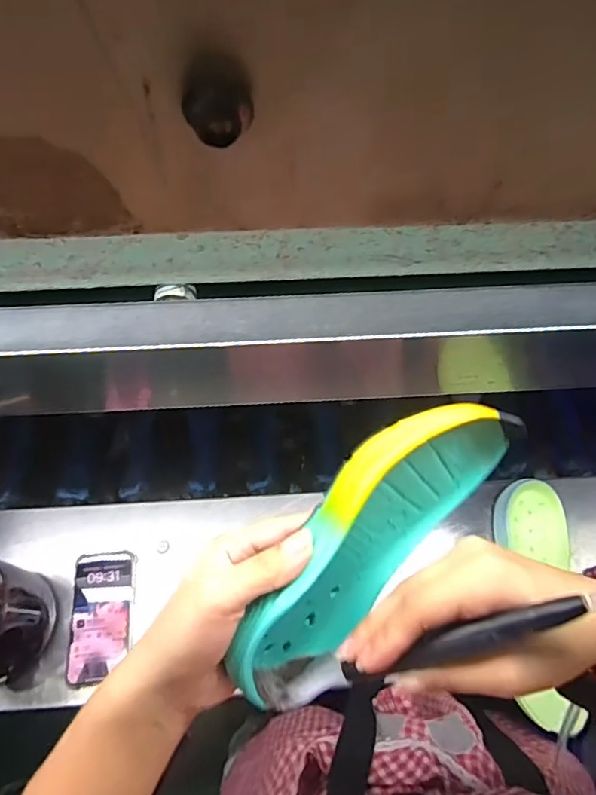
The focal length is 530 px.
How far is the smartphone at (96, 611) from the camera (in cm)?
67.8
